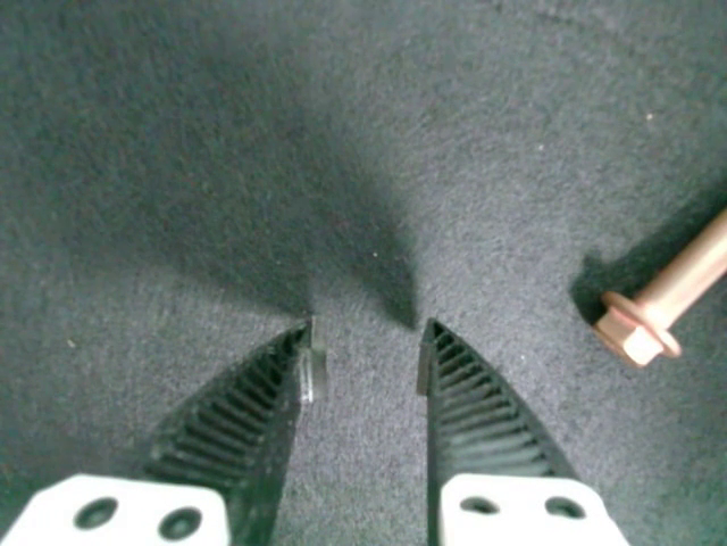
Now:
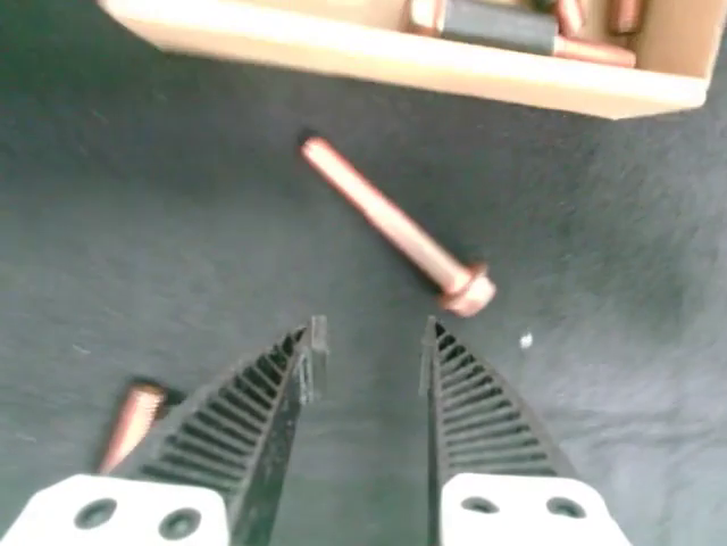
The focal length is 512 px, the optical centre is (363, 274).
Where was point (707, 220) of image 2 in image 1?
out of view
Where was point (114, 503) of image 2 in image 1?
on the gripper
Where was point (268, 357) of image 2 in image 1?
on the gripper
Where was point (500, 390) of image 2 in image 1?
on the gripper
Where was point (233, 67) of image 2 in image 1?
out of view
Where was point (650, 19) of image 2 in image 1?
out of view
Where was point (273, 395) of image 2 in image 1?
on the gripper
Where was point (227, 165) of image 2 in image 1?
out of view
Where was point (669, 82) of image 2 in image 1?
out of view
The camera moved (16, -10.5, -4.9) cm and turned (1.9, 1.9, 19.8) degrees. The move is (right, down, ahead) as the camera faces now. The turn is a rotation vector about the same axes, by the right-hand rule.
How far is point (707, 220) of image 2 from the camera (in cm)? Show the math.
Same point in image 1: out of view, so can't triangulate
Depth ≈ 18.0 cm
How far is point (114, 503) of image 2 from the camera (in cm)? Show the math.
Same point in image 1: it moves with the camera, so can't triangulate
Depth ≈ 7.3 cm
